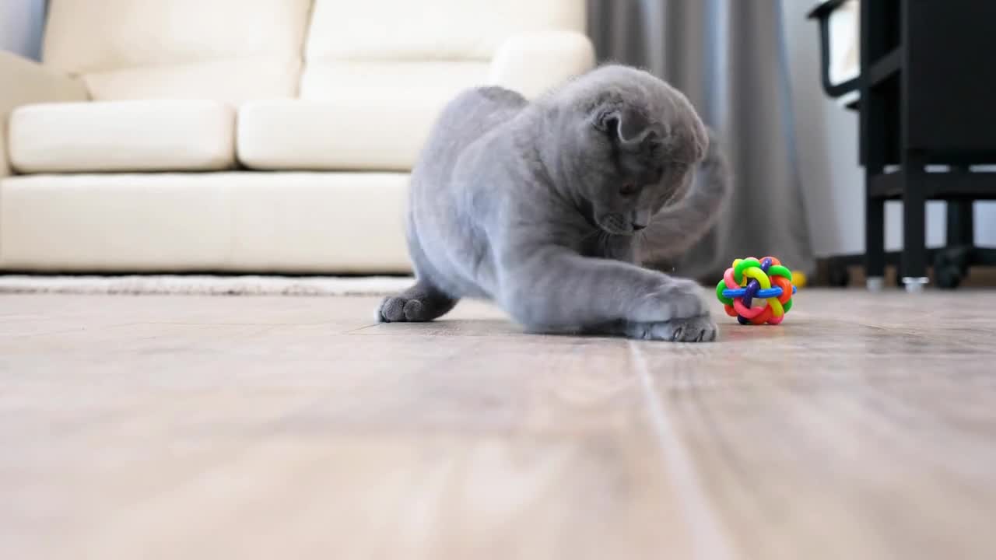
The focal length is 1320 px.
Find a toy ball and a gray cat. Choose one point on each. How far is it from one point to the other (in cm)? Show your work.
Toy ball: pixel (756, 290), depth ≈ 108.4 cm
Gray cat: pixel (562, 208), depth ≈ 99.7 cm
Difference across the image ≈ 17.4 cm
Depth difference = 108.4 - 99.7 = 8.7 cm
Distance = √(difference across the image² + depth difference²) = √(17.4² + 8.7²) = 19.5 cm
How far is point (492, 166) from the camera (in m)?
1.02
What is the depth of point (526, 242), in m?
0.98
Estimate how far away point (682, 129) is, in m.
0.97
